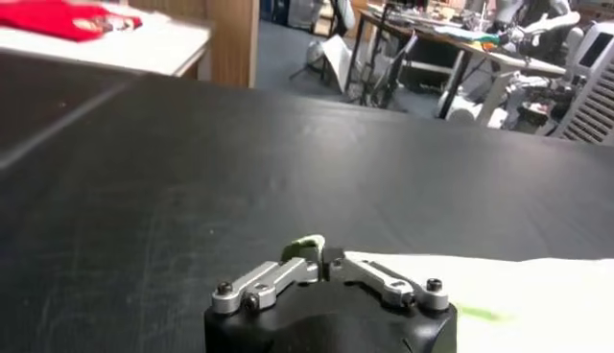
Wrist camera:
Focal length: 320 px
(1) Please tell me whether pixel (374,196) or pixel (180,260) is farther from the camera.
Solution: pixel (374,196)
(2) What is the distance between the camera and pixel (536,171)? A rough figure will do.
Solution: Close to 47 cm.
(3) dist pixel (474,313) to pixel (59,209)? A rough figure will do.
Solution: Around 33 cm, point to point.
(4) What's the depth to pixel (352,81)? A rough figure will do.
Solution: Approximately 332 cm.
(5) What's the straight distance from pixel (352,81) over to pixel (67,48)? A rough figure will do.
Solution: They're about 302 cm apart.
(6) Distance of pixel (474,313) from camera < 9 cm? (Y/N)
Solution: N
